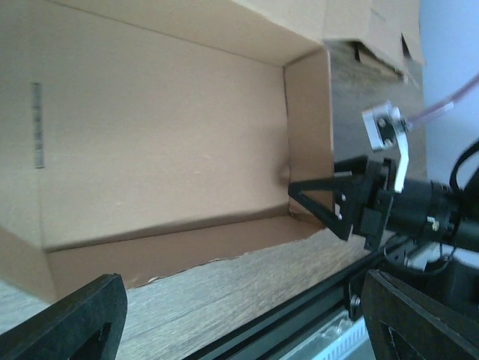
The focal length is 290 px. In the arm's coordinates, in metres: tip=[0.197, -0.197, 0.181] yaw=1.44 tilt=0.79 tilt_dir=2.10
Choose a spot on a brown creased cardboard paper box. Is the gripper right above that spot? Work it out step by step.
Brown creased cardboard paper box: at (187, 108)
Spot straight below the gripper: (107, 230)
Gap right in the image ≈ 0.071 m
Gap up in the image ≈ 0.108 m
Image right, in the arm's axes = (cos(yaw), sin(yaw)) = (cos(1.44), sin(1.44)) = (0.130, 0.991)
Image up, in the arm's axes = (-sin(yaw), cos(yaw)) = (-0.991, 0.130)
Move = gap right · image right + gap up · image up = 0.071 · (0.130, 0.991) + 0.108 · (-0.991, 0.130) = (-0.098, 0.084) m
Target = tip + move = (0.197, -0.197) + (-0.098, 0.084) = (0.099, -0.113) m
Length of the move = √((-0.098)² + 0.084²) = 0.129 m
Lined up (within 0.02 m)? 0.129 ≥ 0.02, so no
